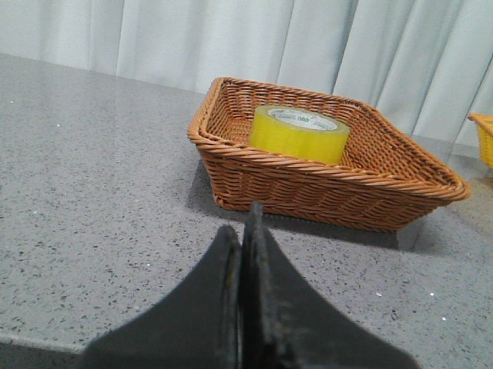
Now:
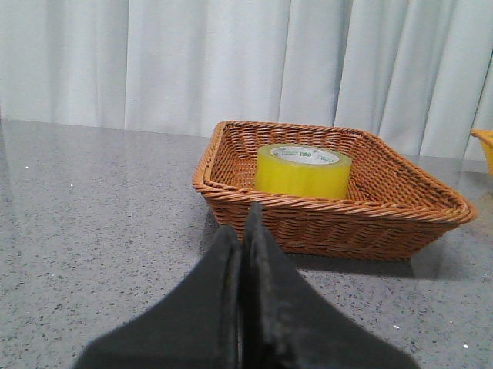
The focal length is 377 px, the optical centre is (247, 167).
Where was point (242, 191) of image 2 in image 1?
[238, 146]
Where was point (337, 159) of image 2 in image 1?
[334, 127]
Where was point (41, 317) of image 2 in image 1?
[21, 253]
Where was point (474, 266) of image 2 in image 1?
[457, 244]
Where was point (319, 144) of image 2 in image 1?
[316, 111]
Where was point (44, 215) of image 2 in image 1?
[27, 152]
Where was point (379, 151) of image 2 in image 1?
[376, 123]
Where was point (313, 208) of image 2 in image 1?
[309, 171]
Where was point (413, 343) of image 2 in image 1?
[394, 311]
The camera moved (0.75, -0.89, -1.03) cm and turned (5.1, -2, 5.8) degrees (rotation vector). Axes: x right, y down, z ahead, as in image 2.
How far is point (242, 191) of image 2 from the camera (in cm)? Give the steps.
Match in image 1: (238, 146)
Lens distortion: small
With the camera's turn undone = (238, 146) rotated by (-5.1, 2, -5.8) degrees = (251, 180)
Parallax in y = 180 - 191 = -11 px
Pixels from centre = 180 - 167 = 13 px
Depth = (focal length * move down - pixels from centre * move ahead) / parallax = (377 * (-0.89) - 13 * (-1.03)) / (-11) = (-335.53 - (-13.39)) / (-11) = -322.14 / (-11) = 29.3 cm
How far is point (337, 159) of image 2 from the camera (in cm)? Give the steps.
Match in image 1: (334, 127)
Lens distortion: small
With the camera's turn undone = (334, 127) rotated by (-5.1, 2, -5.8) degrees = (345, 151)
Parallax in x = 345 - 337 = 8 px, too small to triangulate
Depth ~ 44.8 cm
